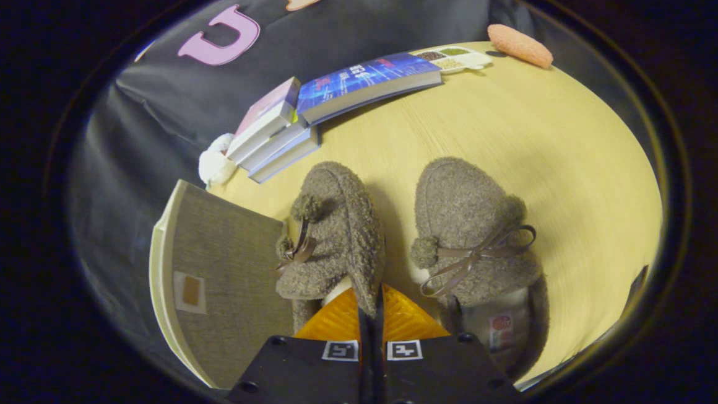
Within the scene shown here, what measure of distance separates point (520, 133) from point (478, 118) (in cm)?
6.5

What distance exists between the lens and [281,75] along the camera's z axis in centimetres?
53.8

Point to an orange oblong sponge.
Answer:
(519, 44)

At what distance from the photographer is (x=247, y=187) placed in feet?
1.401

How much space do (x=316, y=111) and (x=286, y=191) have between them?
0.166 meters

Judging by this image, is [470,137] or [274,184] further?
[274,184]

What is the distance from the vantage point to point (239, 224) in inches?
8.31

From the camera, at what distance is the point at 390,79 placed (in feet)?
0.904

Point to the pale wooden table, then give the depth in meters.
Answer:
(528,140), 0.176 meters

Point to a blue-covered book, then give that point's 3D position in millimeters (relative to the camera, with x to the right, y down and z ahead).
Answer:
(367, 82), at (11, -236, 291)

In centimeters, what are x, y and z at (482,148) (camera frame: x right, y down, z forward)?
(14.8, -7.7, 20.7)

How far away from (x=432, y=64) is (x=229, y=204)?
0.414m

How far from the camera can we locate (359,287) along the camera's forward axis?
0.110 m

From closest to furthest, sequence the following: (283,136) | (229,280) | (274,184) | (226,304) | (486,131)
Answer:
(226,304)
(229,280)
(486,131)
(283,136)
(274,184)

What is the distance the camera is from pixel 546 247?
0.435 ft

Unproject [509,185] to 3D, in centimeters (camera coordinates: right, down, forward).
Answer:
(16.1, -2.3, 17.5)

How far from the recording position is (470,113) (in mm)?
234

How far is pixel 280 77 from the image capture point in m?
0.542

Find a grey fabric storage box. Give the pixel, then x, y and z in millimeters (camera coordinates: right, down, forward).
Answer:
[231,283], at (-132, 92, 162)

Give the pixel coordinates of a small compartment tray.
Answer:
(457, 58)

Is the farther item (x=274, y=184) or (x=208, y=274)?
(x=274, y=184)

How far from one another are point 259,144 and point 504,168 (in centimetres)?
37.6
